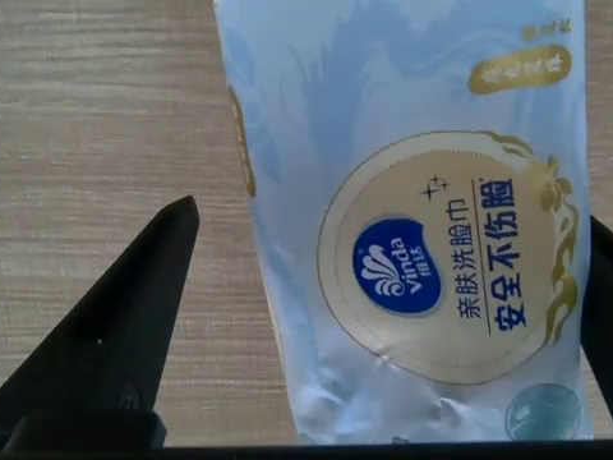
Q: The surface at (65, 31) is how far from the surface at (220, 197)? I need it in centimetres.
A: 9.4 cm
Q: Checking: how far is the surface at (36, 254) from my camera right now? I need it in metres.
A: 0.203 m
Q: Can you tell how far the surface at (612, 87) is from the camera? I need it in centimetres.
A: 18.2 cm
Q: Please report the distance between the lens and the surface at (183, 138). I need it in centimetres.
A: 18.9 cm
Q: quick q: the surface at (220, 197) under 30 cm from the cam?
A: yes
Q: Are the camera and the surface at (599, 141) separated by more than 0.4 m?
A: no
